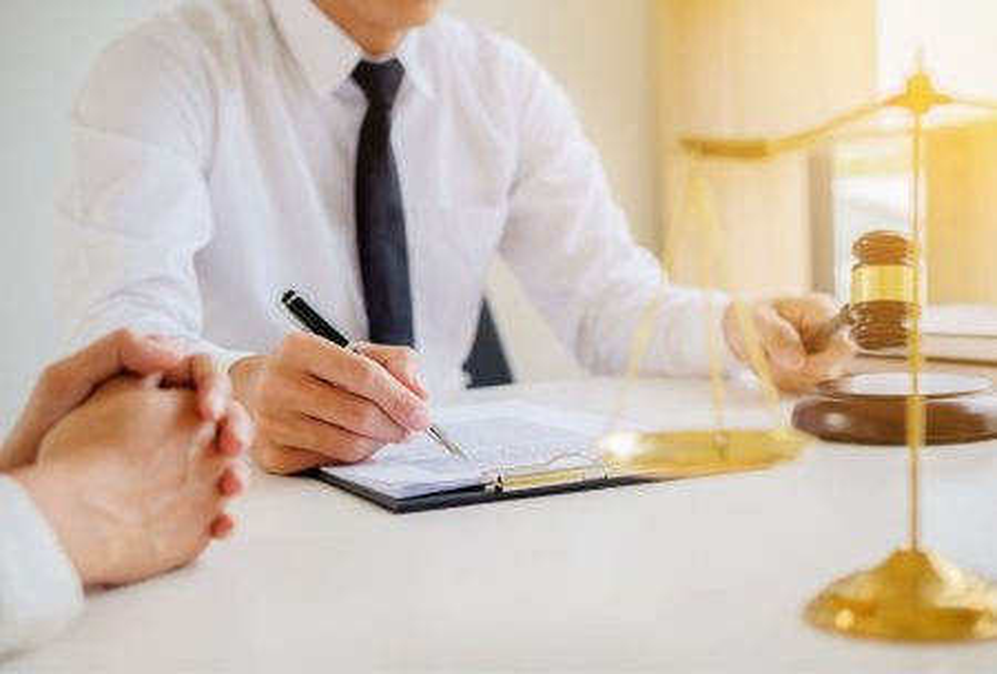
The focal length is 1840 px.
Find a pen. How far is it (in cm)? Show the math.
Location: (340, 340)
Edges: (284, 293), (466, 457)
Size in pixels = sqrt((466 - 284)^2 + (457 - 293)^2) = 245 px
Real size ≈ 14.7 cm
Distance from the camera = focal length * real size / size in pixels = 1840 * 14.7 / 245 = 110.4 cm
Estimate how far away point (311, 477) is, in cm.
107.1
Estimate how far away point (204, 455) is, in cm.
88.0
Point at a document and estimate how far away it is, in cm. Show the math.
Location: (481, 448)
Edges: (329, 473), (603, 422)
Size in pixels = sqrt((603 - 329)^2 + (473 - 422)^2) = 279 px
Real size ≈ 16.3 cm
Distance from the camera = focal length * real size / size in pixels = 1840 * 16.3 / 279 = 107.5 cm
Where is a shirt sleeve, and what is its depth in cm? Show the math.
Location: (138, 193)
Edges: (134, 327), (151, 25)
Size in pixels = sqrt((151 - 134)^2 + (327 - 25)^2) = 302 px
Real size ≈ 23.3 cm
Distance from the camera = focal length * real size / size in pixels = 1840 * 23.3 / 302 = 142.0 cm
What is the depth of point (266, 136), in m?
1.59
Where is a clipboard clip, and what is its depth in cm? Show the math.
Location: (541, 477)
Edges: (486, 482), (610, 471)
Size in pixels = sqrt((610 - 486)^2 + (482 - 471)^2) = 124 px
Real size ≈ 6.6 cm
Distance from the camera = focal length * real size / size in pixels = 1840 * 6.6 / 124 = 97.9 cm
